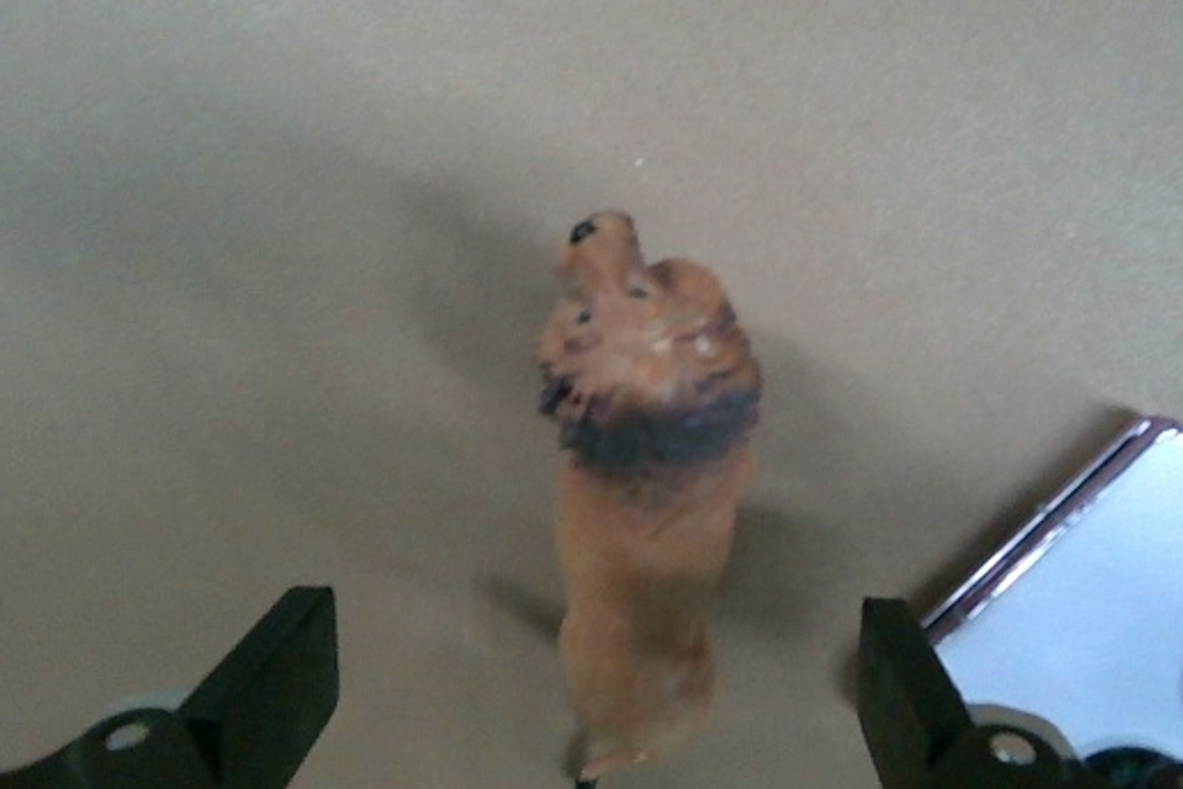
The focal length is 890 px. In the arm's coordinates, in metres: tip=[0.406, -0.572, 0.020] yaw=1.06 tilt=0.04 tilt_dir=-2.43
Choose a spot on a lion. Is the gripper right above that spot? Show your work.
Lion: at (652, 372)
Where the gripper would land: (600, 648)
Gap right in the picture ≈ 0.013 m
Gap up in the picture ≈ 0.059 m
Picture right, in the arm's axes = (cos(yaw), sin(yaw)) = (cos(1.06), sin(1.06)) = (0.489, 0.872)
Picture up, in the arm's axes = (-sin(yaw), cos(yaw)) = (-0.872, 0.489)
Move = gap right × picture right + gap up × picture up = 0.013 × (0.489, 0.872) + 0.059 × (-0.872, 0.489) = (-0.045, 0.040) m
Target = tip + move = (0.406, -0.572) + (-0.045, 0.040) = (0.361, -0.532) m
Length of the move = √((-0.045)² + 0.040²) = 0.060 m
Lined up (within 0.02 m)? 0.060 ≥ 0.02, so no
